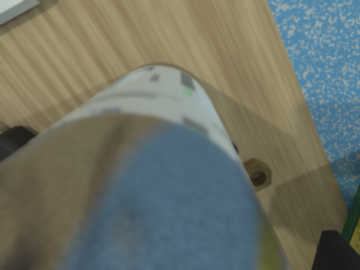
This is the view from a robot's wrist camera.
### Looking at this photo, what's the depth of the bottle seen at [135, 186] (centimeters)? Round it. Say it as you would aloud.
Two centimetres

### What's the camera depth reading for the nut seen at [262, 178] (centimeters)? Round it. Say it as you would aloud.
Twelve centimetres

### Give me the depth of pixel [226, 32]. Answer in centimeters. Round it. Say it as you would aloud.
Ten centimetres

